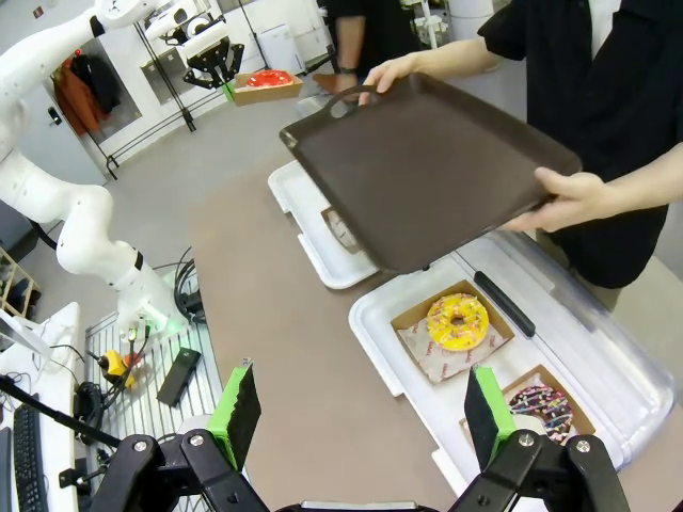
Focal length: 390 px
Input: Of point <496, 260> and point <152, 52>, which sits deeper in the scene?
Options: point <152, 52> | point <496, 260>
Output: point <152, 52>
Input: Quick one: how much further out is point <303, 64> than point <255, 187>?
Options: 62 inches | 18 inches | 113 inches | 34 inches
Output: 113 inches
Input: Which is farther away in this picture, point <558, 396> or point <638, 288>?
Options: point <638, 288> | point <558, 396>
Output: point <638, 288>
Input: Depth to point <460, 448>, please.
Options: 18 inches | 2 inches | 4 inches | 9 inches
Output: 18 inches
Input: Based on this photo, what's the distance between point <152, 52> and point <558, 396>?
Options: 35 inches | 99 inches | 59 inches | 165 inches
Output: 165 inches
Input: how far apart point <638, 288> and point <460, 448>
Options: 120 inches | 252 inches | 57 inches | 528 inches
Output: 57 inches
